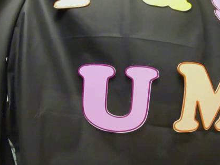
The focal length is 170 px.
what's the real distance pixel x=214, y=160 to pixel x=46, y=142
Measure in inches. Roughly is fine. approx. 29 in
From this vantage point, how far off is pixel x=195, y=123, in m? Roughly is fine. approx. 0.58 m
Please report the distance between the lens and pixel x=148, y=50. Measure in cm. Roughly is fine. approx. 64 cm
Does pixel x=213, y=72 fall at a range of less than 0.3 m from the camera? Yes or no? no
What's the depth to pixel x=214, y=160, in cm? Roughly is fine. approx. 56 cm
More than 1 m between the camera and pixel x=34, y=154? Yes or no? no
